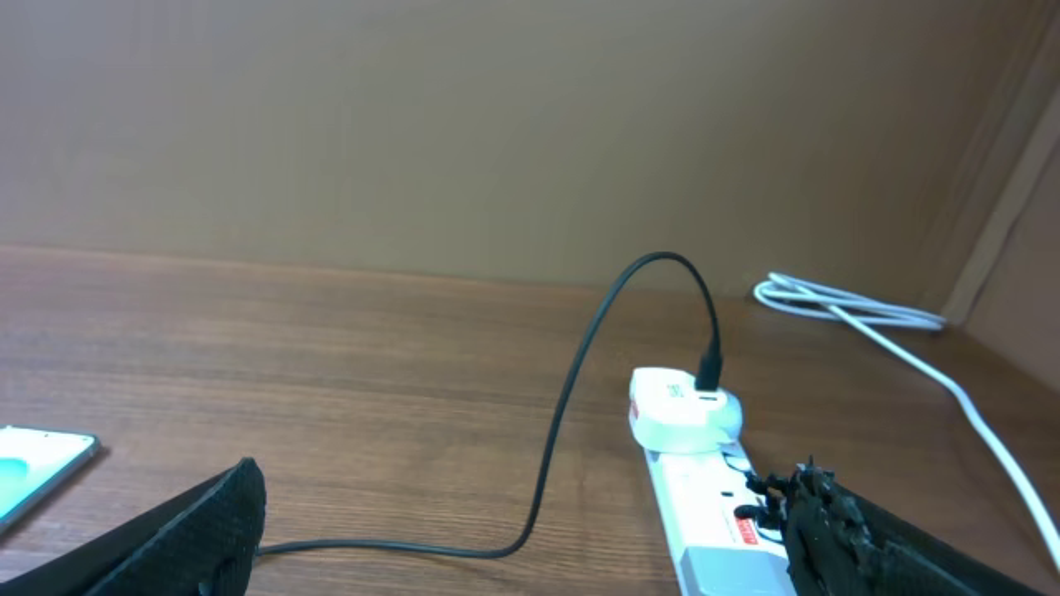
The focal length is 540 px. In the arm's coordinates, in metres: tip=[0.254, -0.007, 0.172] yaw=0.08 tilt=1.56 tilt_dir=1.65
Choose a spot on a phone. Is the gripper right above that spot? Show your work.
Phone: at (42, 454)
Spot straight below the gripper: below the picture
Offset right in the picture ≈ -0.274 m
Offset up in the picture ≈ 0.175 m
Picture right, in the arm's axes = (cos(yaw), sin(yaw)) = (cos(0.08), sin(0.08)) = (0.997, 0.080)
Picture up, in the arm's axes = (-sin(yaw), cos(yaw)) = (-0.080, 0.997)
Move = offset right * picture right + offset up * picture up = -0.274 * (0.997, 0.080) + 0.175 * (-0.080, 0.997) = (-0.287, 0.153) m
Target = tip + move = (0.254, -0.007) + (-0.287, 0.153) = (-0.033, 0.146) m
Length of the move = sqrt((-0.287)^2 + 0.153^2) = 0.325 m
Lined up (within 0.02 m)? 0.325 >= 0.02, so no
